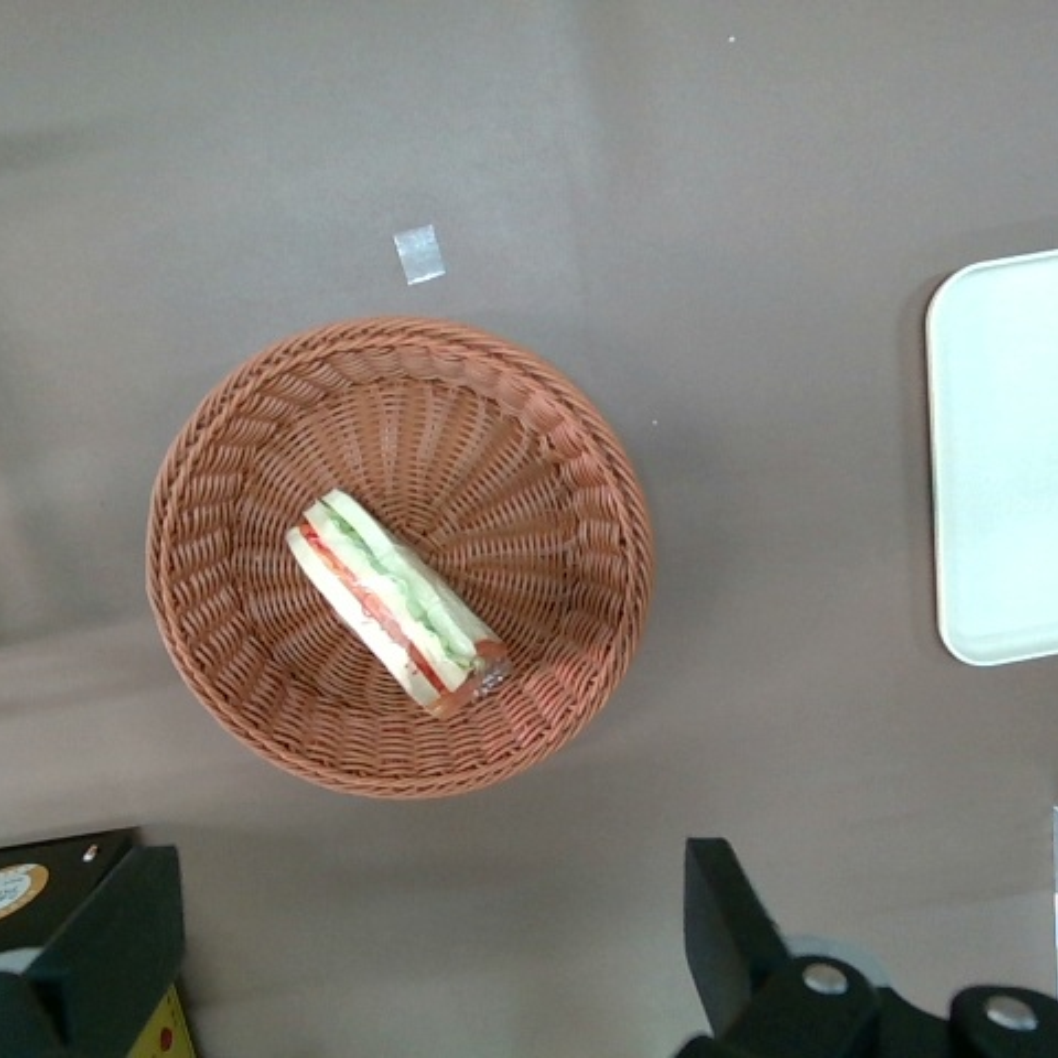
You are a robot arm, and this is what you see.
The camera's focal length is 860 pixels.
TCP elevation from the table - 39 cm
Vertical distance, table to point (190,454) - 6 cm
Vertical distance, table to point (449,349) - 6 cm
